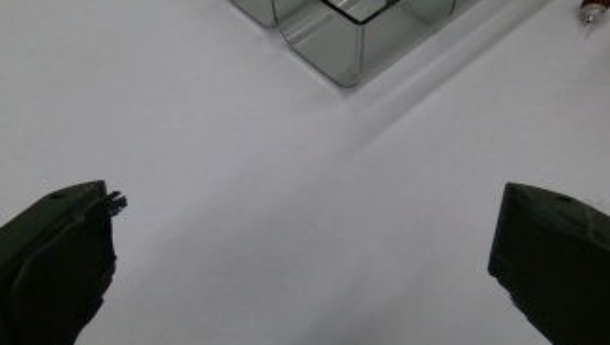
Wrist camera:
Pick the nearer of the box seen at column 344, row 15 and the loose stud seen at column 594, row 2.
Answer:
It looks like the box is nearer.
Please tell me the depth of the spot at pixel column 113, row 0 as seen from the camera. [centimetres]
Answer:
Roughly 25.6 cm.
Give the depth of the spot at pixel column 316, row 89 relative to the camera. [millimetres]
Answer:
The spot at pixel column 316, row 89 sits about 206 mm away.
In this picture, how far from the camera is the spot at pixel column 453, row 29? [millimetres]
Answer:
It's roughly 218 mm from the lens.
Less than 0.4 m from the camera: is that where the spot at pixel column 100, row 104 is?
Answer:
Yes.
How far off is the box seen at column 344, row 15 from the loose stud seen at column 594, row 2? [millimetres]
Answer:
Somewhere around 128 mm.
